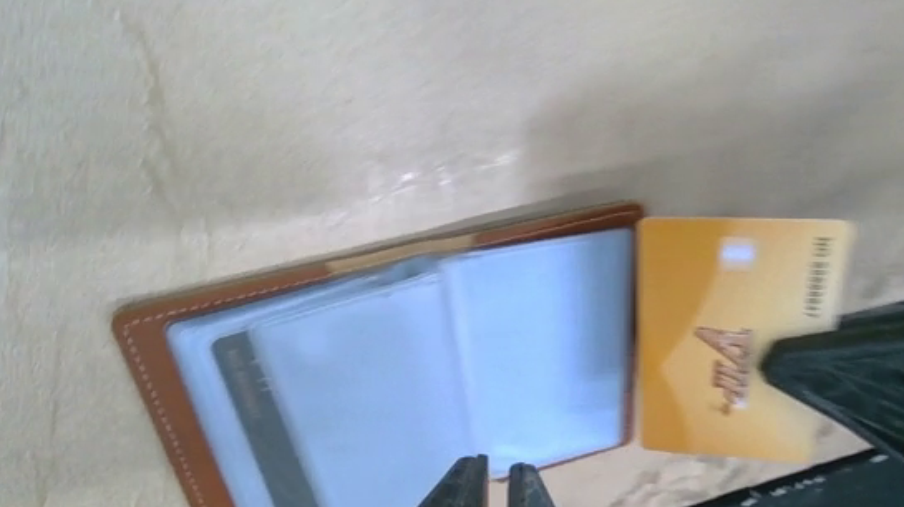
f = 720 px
Is the tan credit card at (x=742, y=277) lost if only the left half of the frame is kept?
Answer: yes
If the frame were rotated by two half-turns, where would the tan credit card at (x=742, y=277) sit relative to the dark VIP card at (x=257, y=413), left or right?
Answer: right
